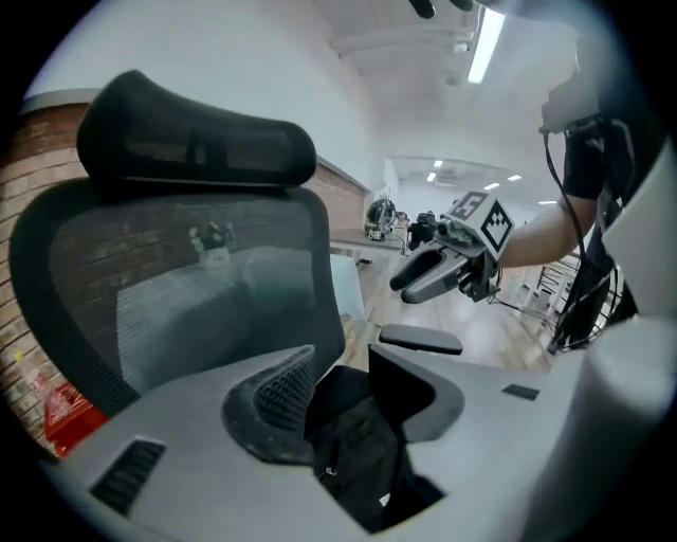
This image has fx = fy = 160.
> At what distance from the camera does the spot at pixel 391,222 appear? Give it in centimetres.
I'd say 156.1 cm.
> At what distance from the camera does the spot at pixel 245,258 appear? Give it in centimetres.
I'd say 22.6 cm.
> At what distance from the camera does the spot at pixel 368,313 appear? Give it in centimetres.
I'd say 154.6 cm.
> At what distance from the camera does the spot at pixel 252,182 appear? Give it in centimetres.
I'd say 21.8 cm.
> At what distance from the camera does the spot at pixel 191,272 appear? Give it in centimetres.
I'd say 15.2 cm.
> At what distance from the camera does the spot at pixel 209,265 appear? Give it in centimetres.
I'd say 17.4 cm.
